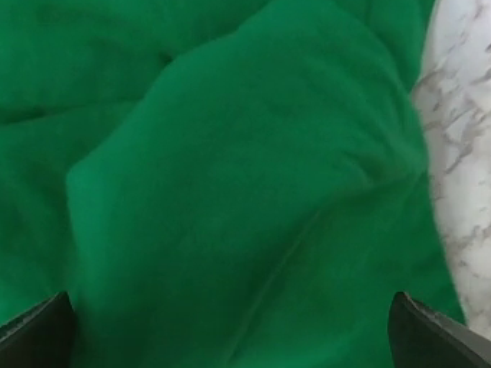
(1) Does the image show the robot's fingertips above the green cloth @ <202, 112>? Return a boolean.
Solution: False.
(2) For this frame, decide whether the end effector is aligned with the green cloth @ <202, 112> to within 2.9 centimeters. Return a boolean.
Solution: False
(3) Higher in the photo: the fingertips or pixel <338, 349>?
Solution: In the photo, the fingertips appear higher than pixel <338, 349>.
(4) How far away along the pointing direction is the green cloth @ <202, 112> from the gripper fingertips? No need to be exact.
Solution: 1 inch more.
